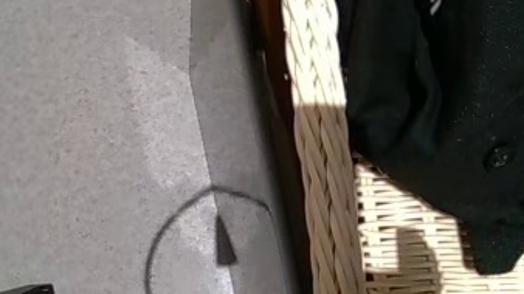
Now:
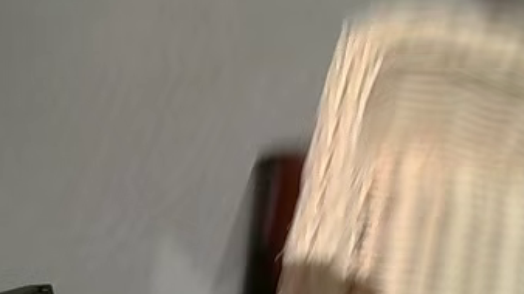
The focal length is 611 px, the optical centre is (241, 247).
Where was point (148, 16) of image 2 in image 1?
out of view
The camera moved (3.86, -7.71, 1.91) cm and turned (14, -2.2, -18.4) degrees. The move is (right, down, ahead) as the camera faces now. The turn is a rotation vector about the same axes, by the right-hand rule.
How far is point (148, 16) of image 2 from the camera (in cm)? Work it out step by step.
In image 1: out of view, so can't triangulate
Depth by eye ≈ 71.0 cm
